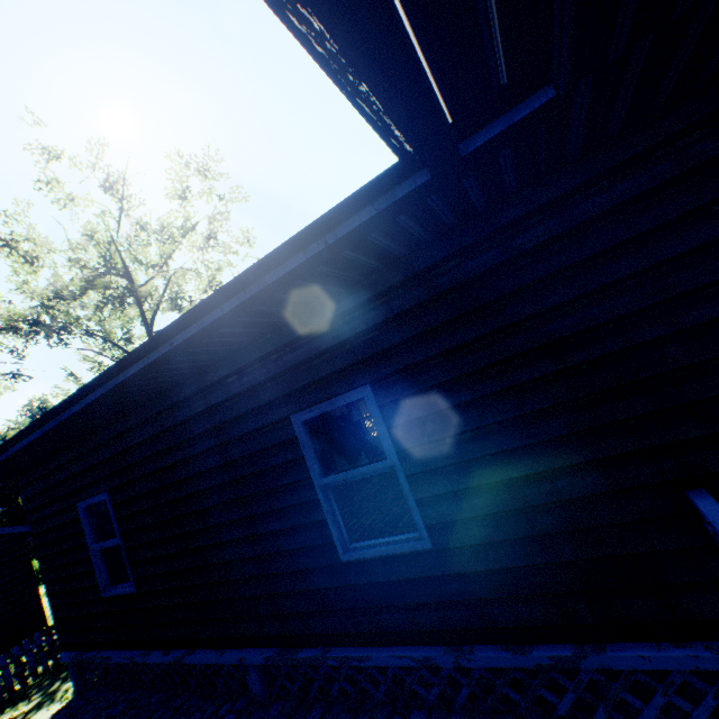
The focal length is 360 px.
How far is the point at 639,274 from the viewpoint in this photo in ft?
8.07

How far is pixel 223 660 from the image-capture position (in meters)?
4.55

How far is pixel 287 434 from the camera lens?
396 cm

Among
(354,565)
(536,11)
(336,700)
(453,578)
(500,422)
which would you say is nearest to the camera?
(536,11)

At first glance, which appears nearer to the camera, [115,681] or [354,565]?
[354,565]

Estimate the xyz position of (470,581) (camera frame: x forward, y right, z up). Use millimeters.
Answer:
(3146, 969, -1942)

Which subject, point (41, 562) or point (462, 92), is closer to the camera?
point (462, 92)

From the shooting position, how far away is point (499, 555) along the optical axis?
302cm

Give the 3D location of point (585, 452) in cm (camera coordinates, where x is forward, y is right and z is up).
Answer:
(268, 169, -69)

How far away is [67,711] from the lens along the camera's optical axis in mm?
5914

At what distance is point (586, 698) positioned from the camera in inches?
113

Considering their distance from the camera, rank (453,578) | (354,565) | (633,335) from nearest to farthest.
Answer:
1. (633,335)
2. (453,578)
3. (354,565)

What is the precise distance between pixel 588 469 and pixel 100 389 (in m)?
4.23

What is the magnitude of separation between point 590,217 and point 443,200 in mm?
1089

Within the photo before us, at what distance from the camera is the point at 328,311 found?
11.8ft

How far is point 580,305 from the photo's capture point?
2.63m

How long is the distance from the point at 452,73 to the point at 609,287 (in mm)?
1902

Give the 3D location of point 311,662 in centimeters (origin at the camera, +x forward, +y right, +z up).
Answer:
(389, -52, -327)

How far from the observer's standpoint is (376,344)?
3395 mm

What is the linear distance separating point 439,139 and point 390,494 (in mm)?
8661

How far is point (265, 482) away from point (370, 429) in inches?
862

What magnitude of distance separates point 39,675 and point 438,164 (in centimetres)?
1330

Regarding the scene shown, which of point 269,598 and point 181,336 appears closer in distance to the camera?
point 181,336
